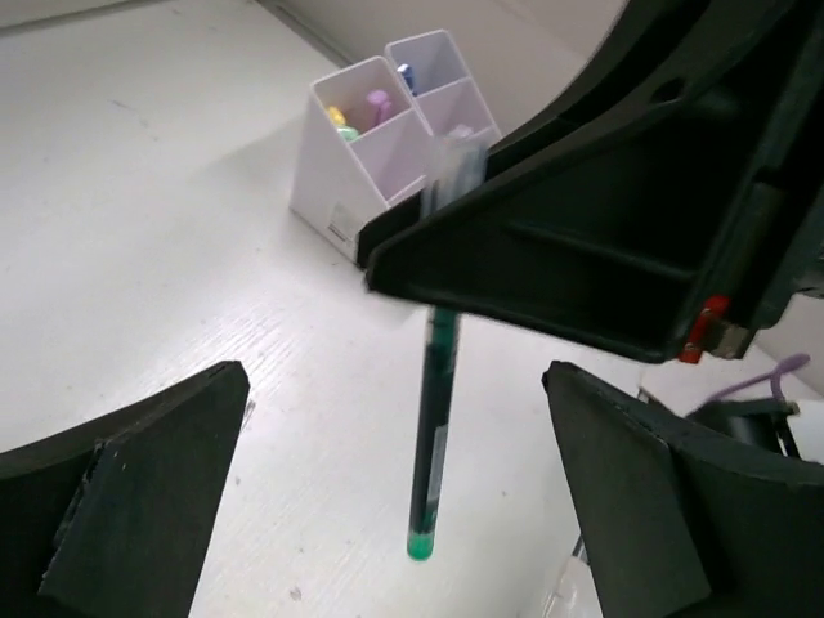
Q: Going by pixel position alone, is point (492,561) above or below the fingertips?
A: below
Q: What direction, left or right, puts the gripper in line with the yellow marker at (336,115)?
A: left
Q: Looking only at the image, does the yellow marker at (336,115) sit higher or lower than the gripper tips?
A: higher
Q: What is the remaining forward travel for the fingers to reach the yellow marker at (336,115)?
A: roughly 316 mm
